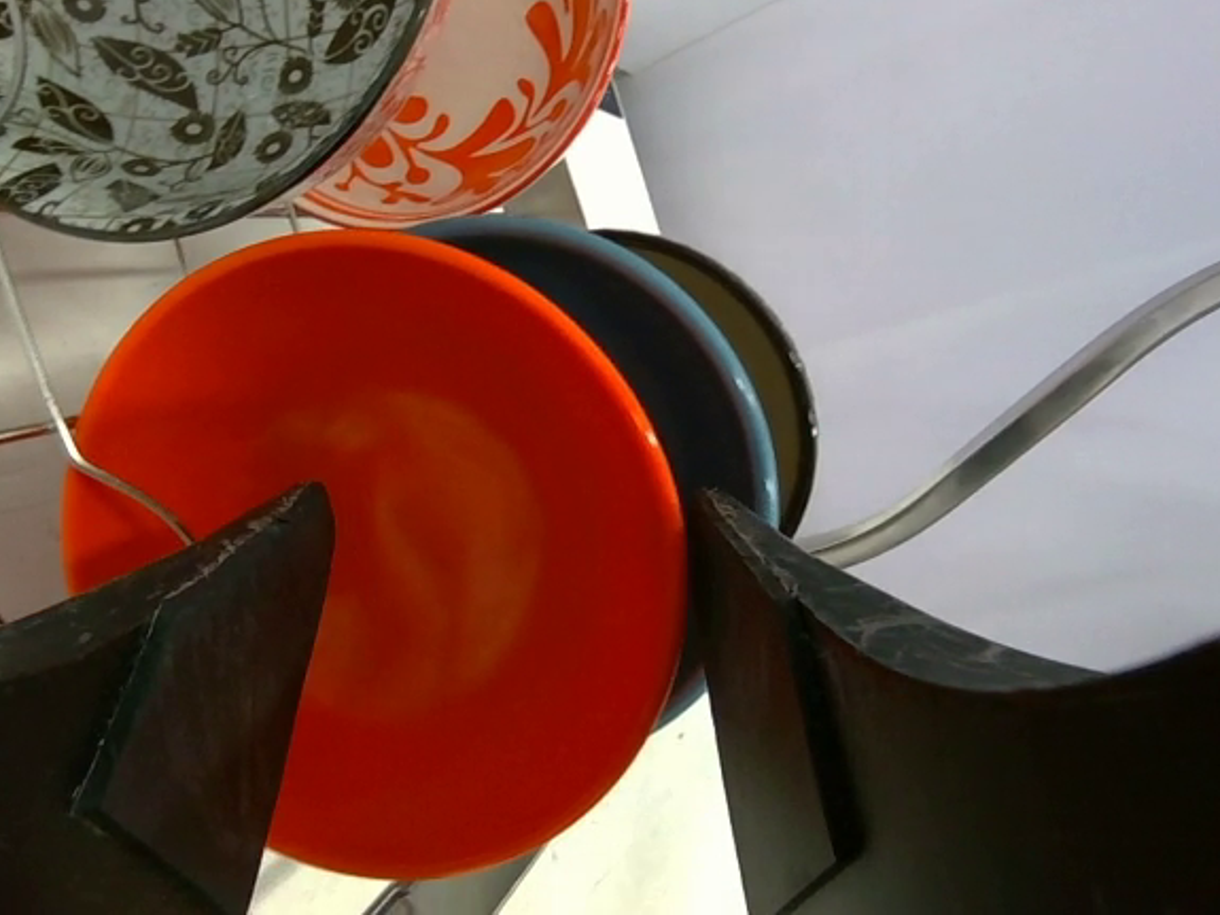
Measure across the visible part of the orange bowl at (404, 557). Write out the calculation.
True size ≈ 10.8 cm
Opposite edges: (272, 241), (555, 835)
Size in the image = sqrt((555 - 272)^2 + (835 - 241)^2) = 658 px
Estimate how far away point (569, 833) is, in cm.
32.2
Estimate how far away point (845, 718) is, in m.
0.072
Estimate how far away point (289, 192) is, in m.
0.133
